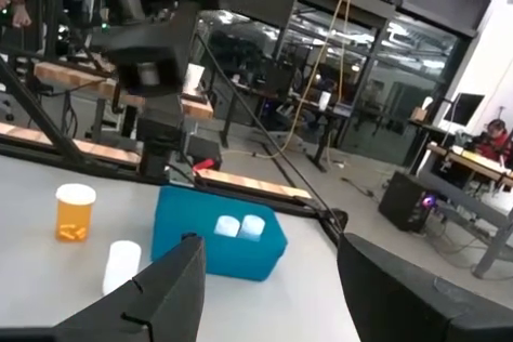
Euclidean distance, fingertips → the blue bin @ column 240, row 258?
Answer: 39.7 centimeters
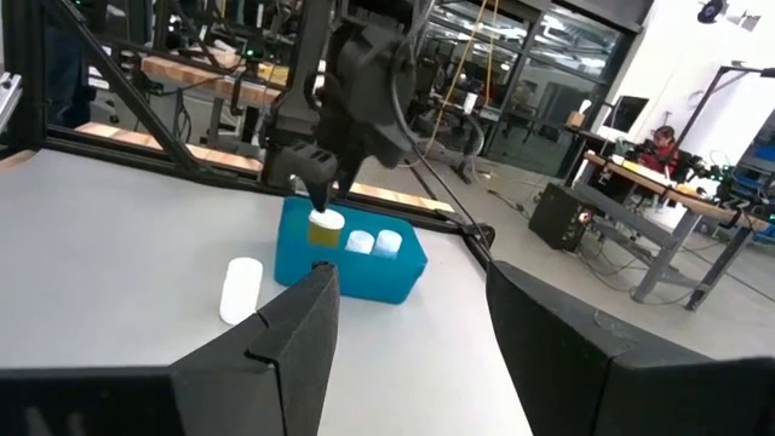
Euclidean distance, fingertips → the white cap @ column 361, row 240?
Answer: 41.1 centimeters
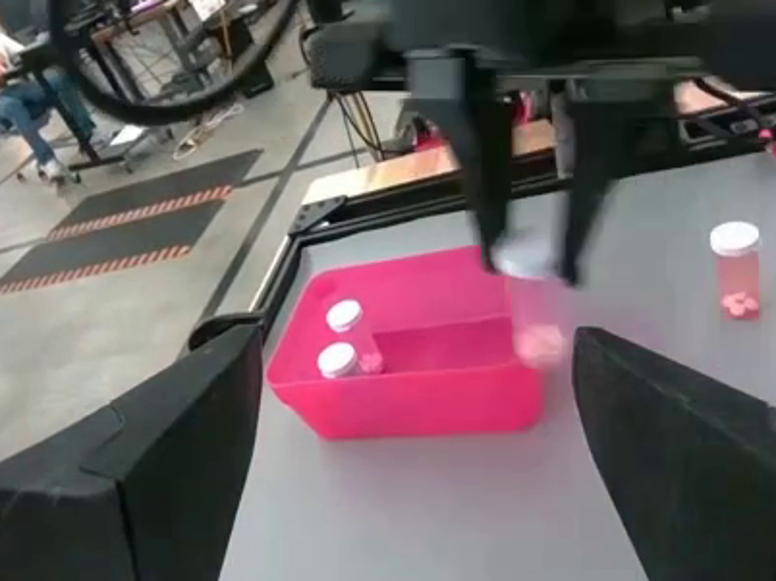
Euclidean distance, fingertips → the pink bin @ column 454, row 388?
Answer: 28.9 centimeters
